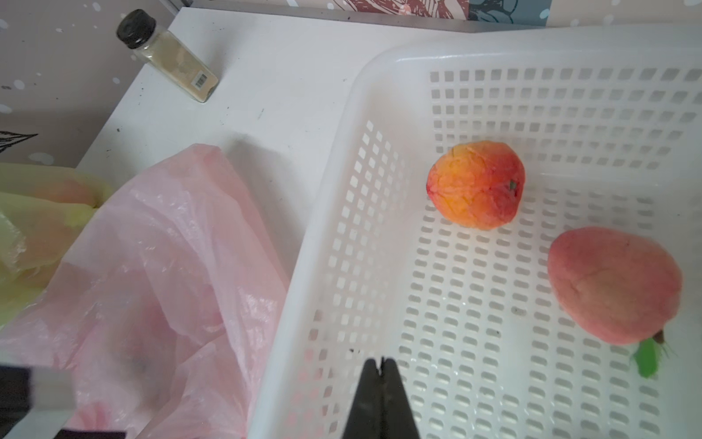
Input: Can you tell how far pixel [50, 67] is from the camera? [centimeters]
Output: 48.8 cm
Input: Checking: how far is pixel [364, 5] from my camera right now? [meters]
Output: 0.402 m
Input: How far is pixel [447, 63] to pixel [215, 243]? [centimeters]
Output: 23.5 cm
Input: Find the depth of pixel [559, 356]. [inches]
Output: 7.9 in
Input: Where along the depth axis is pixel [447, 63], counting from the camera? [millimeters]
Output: 192 mm
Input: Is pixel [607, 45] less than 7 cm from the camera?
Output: No
